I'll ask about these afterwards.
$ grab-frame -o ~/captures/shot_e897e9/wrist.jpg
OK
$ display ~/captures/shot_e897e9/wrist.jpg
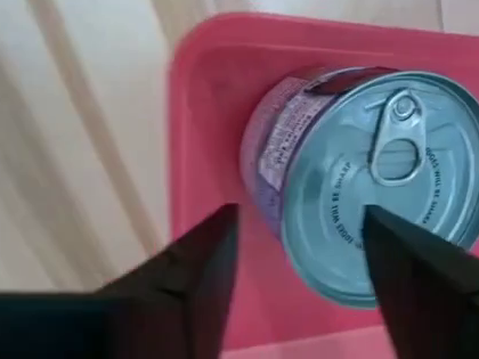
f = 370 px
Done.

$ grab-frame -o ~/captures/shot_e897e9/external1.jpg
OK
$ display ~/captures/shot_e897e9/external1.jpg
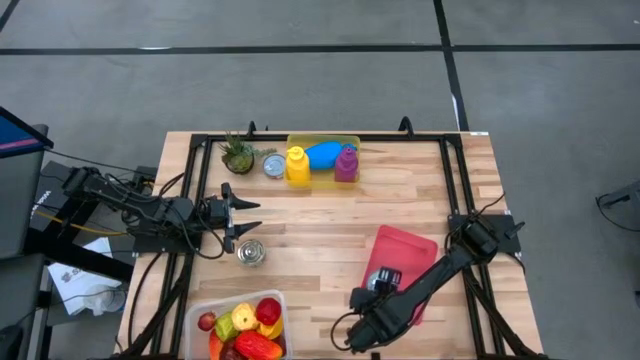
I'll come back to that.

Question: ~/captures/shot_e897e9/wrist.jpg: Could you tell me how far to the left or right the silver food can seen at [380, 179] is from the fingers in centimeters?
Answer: 2.6cm right.

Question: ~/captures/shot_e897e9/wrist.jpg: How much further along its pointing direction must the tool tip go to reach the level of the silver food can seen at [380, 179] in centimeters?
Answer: 1.4cm.

